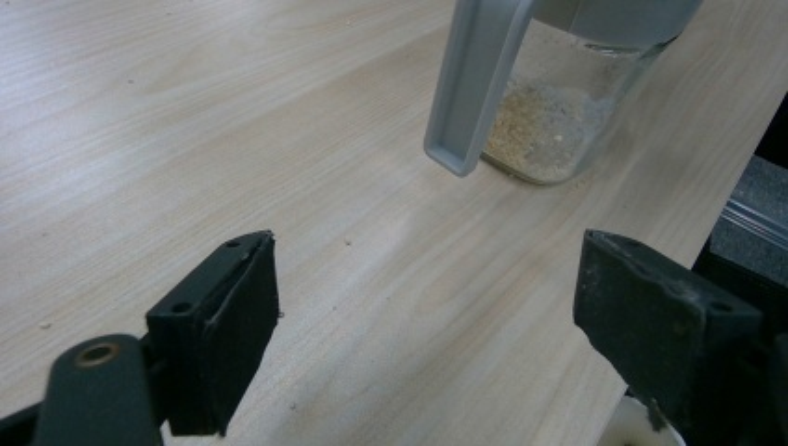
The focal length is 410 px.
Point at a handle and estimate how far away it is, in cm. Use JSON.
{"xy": [491, 21], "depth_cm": 11.6}
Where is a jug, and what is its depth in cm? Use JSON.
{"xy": [595, 41], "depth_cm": 12.8}
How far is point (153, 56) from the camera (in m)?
0.219
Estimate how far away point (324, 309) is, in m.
0.140
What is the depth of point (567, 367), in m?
0.135
